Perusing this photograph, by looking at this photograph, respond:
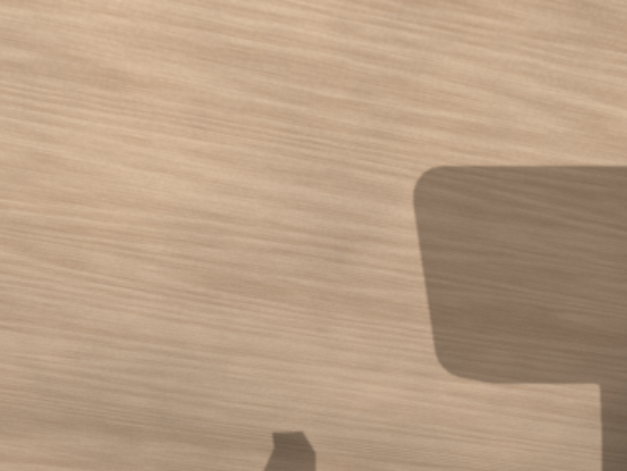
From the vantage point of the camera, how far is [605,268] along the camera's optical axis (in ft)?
0.568

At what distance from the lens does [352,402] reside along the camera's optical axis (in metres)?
0.205

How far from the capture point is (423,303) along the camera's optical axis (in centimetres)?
18.1

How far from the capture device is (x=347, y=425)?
212 millimetres

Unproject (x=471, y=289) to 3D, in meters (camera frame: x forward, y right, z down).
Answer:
(0.178, 0.036, 0.012)

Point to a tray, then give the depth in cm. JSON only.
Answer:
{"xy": [339, 194], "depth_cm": 16.2}

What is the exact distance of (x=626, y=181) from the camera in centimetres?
15.8

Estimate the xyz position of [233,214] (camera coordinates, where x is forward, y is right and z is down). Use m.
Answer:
(0.166, -0.017, -0.004)

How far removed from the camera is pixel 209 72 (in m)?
0.145

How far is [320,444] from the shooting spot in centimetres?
21.7

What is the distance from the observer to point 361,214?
0.542ft
